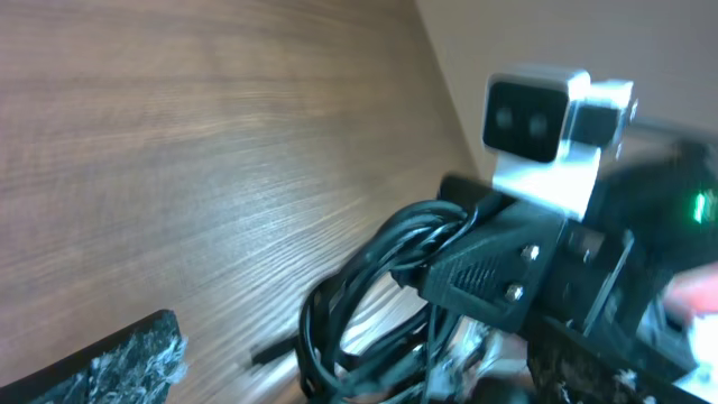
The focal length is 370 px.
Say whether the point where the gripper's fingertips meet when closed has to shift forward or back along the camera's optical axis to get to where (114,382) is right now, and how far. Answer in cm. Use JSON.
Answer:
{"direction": "back", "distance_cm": 2.5}

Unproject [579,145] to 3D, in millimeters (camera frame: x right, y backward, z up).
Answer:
(107, -177, 28)

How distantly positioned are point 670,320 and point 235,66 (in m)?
0.424

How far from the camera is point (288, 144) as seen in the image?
1.339 feet

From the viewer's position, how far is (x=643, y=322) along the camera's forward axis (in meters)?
0.218

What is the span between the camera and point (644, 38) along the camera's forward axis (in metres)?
0.608

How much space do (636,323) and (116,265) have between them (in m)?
0.341

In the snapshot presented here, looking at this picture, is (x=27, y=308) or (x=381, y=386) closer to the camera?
(x=381, y=386)

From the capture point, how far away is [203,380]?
11.12 inches

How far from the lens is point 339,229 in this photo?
17.26 inches

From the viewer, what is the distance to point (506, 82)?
0.598ft

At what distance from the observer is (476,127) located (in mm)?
805

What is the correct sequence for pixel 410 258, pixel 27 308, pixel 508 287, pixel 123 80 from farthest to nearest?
pixel 123 80 > pixel 27 308 > pixel 508 287 > pixel 410 258

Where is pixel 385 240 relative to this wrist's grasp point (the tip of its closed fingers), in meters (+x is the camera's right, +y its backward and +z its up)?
(0.010, -0.040, 0.020)

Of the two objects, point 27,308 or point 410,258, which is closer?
point 410,258

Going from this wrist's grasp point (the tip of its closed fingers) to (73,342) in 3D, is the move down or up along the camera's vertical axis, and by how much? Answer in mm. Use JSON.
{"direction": "down", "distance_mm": 55}

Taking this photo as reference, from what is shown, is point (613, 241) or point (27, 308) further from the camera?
point (27, 308)

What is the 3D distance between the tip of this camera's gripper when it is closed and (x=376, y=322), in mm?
373

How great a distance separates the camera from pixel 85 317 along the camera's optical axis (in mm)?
237

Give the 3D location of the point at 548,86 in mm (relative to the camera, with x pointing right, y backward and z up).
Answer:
(89, -172, 55)

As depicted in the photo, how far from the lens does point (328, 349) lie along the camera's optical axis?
0.134m

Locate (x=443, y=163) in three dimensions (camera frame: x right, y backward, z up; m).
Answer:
(0.160, -0.698, 0.076)

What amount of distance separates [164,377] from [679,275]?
0.252 meters

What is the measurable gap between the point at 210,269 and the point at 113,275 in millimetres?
71

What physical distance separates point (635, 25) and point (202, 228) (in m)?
0.745

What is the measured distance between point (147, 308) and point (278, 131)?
0.711 feet

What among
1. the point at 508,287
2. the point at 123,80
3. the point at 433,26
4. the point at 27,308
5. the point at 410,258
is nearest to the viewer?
the point at 410,258
